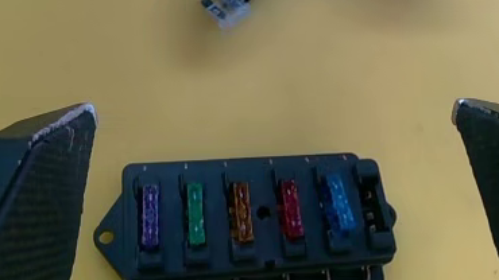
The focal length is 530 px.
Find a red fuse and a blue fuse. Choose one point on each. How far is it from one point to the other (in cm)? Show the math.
Red fuse: at (290, 206), depth ≈ 18.2 cm
Blue fuse: at (341, 220), depth ≈ 18.0 cm
Gap in the image plane ≈ 1.8 cm
Depth gap = 18.2 - 18.0 = 0.2 cm
Distance = sqrt(gap in the image plane^2 + depth gap^2) = sqrt(1.8^2 + 0.2^2) = 1.8 cm
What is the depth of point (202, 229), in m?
0.176
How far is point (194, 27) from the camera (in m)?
0.233
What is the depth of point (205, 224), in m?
0.179
